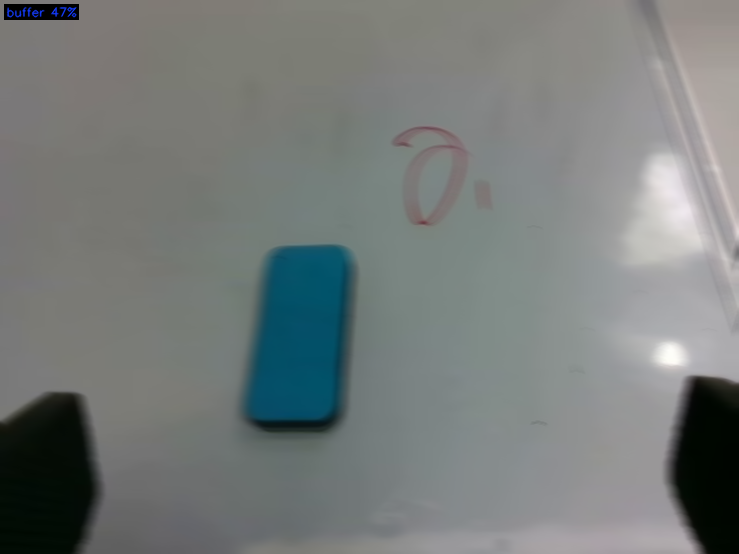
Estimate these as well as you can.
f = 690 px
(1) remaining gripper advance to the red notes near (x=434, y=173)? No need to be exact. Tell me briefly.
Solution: About 36 centimeters along the axis.
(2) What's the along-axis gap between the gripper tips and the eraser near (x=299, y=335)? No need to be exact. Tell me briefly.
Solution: Around 25 centimeters forward.
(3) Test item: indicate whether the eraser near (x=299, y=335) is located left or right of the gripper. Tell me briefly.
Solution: Left, as far as I can tell.
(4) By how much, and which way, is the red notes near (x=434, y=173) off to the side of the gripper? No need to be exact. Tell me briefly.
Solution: About 4 centimeters right.
